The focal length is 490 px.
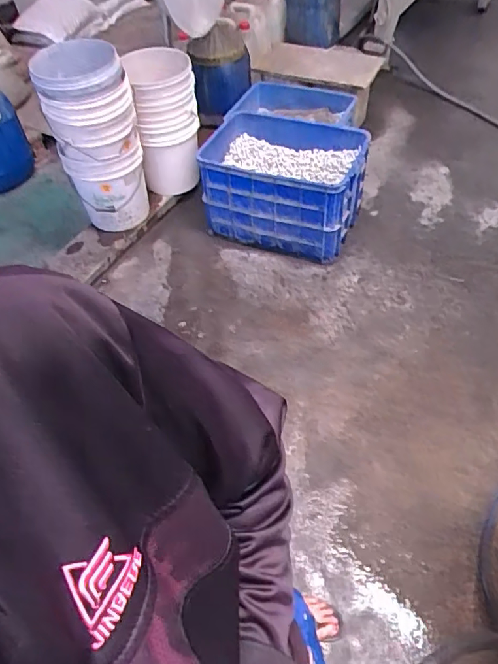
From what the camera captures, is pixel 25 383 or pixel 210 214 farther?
pixel 210 214

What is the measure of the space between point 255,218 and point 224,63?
0.774m

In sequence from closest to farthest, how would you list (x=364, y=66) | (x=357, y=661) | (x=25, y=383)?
(x=25, y=383)
(x=357, y=661)
(x=364, y=66)

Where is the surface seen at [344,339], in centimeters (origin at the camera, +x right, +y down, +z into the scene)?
(35.3, 2.8, 181.2)

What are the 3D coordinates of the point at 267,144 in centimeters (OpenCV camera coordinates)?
(7.9, -79.6, 209.2)

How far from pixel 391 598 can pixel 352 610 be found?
106 millimetres

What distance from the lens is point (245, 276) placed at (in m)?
2.003

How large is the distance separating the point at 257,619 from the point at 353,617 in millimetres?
1086

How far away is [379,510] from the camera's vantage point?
55.54 inches

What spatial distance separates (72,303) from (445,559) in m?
1.391

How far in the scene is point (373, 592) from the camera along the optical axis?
50.09 inches

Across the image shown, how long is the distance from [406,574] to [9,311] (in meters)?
1.378

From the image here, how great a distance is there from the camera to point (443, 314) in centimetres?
183.1

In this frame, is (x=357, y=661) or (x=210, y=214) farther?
(x=210, y=214)

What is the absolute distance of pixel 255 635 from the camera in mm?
319

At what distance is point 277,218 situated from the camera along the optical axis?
1908mm

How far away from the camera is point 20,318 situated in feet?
0.606

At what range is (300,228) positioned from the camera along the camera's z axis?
1.939 metres

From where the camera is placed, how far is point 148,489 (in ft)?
0.686

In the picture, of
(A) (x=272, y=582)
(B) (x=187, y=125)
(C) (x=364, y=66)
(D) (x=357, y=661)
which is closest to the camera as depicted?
(A) (x=272, y=582)

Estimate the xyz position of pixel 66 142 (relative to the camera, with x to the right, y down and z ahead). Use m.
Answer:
(-0.618, -0.642, 1.670)

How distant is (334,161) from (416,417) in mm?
1104

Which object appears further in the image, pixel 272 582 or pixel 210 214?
pixel 210 214
